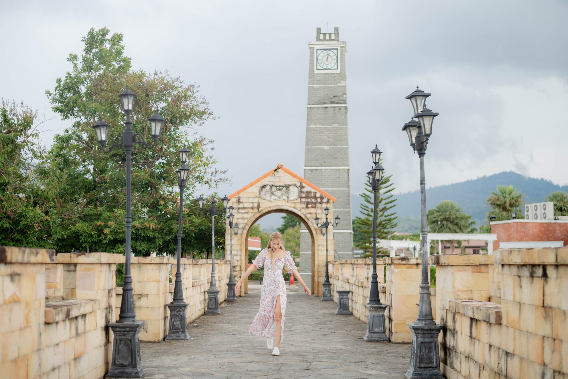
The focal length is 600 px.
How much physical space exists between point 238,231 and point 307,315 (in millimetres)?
12708

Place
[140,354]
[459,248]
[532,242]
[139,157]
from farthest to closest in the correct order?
1. [459,248]
2. [532,242]
3. [139,157]
4. [140,354]

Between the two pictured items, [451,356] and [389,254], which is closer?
[451,356]

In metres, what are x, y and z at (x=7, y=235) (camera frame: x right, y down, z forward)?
(-10.62, 1.77, 23.03)

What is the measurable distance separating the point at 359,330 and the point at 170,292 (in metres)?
4.12

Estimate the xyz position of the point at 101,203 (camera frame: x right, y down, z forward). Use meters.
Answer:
(-9.42, 0.70, 31.00)

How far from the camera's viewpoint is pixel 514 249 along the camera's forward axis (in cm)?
523

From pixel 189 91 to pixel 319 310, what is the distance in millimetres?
17810

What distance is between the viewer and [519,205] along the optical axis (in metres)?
57.0

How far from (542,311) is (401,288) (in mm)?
6163

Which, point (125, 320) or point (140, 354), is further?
point (140, 354)

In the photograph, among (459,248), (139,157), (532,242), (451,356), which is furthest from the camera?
(459,248)

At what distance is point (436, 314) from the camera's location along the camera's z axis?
26.6 ft

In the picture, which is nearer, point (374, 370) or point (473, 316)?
point (473, 316)

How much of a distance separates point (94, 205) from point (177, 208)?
417 centimetres

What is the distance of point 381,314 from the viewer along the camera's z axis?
1109cm

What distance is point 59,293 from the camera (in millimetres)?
7676

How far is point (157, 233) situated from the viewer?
2920cm

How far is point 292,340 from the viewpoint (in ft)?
36.2

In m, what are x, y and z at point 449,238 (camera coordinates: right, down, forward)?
(11.97, 3.55, 43.22)

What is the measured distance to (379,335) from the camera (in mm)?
11000

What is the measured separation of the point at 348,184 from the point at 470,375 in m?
36.8

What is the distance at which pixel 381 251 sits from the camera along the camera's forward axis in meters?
54.5
